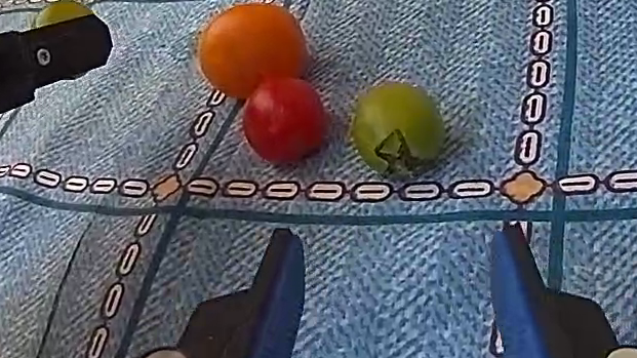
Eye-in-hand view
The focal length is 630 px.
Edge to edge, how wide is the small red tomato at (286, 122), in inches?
1.1 in

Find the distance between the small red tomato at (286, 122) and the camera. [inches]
8.2 in

